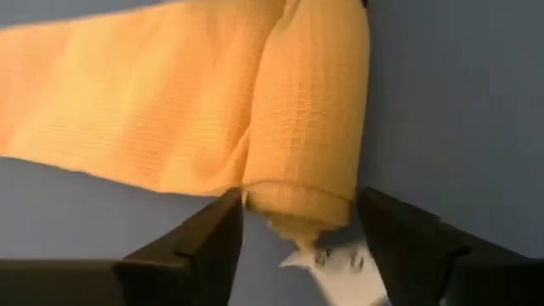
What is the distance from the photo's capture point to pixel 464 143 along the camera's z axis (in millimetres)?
119

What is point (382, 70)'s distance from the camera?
138 millimetres

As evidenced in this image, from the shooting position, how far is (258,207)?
0.11 metres

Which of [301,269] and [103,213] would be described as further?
[103,213]

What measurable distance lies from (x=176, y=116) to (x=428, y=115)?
130 mm

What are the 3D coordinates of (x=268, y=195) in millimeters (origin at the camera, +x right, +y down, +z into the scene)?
(-2, 14, 103)

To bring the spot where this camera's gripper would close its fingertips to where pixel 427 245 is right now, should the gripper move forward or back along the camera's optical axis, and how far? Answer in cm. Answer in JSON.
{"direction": "back", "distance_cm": 4.4}

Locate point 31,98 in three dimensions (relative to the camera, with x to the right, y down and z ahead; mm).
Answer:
(-187, -45, 210)

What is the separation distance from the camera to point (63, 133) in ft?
0.62

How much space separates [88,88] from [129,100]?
0.155 ft

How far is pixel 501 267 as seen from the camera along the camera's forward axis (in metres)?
0.05

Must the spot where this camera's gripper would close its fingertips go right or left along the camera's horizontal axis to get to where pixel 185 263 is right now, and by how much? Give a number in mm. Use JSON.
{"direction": "left", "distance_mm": 28}

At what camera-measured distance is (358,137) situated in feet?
0.38

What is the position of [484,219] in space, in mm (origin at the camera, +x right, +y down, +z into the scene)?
(86, 26, 112)

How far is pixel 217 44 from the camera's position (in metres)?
0.15

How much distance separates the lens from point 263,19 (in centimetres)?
14.3

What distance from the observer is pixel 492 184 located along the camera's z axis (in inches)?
4.45

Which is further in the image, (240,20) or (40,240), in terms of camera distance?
(40,240)

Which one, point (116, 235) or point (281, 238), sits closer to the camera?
point (281, 238)

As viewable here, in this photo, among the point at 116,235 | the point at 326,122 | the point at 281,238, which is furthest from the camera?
the point at 116,235

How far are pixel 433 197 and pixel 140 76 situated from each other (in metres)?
0.18

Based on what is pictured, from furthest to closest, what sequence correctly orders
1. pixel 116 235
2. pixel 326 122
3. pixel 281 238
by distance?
pixel 116 235, pixel 281 238, pixel 326 122

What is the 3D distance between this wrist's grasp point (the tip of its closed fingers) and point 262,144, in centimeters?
2.8

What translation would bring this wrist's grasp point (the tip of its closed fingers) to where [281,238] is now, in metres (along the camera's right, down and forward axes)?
(-0.006, 0.022, 0.030)

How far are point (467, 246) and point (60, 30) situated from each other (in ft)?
0.92

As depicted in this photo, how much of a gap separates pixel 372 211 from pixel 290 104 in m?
0.05

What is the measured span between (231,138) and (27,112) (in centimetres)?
18.3
